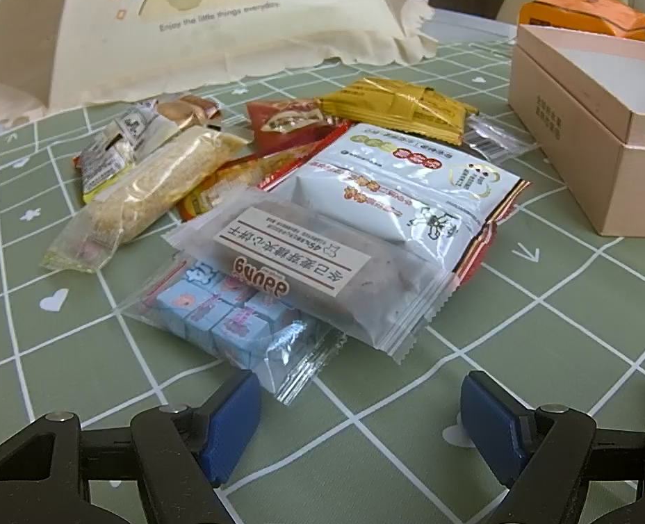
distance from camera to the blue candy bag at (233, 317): 182 mm.
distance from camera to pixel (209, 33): 459 mm.
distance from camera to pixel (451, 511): 130 mm.
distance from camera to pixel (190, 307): 187 mm.
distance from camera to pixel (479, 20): 759 mm.
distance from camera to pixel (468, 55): 515 mm.
